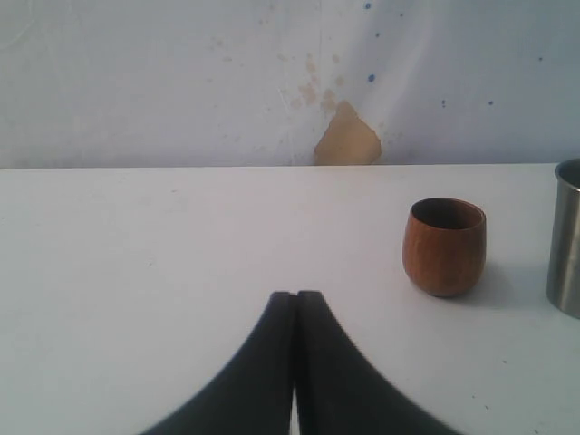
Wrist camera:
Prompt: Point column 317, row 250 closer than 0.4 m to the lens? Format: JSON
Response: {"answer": false}

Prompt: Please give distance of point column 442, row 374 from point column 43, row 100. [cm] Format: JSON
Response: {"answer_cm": 67.4}

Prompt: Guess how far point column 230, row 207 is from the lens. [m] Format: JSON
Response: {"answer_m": 0.588}

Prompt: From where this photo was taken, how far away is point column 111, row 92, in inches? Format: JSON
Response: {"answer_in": 26.9}

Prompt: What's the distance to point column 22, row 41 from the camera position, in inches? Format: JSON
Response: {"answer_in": 25.4}

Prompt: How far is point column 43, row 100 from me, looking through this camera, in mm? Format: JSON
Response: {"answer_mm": 697}

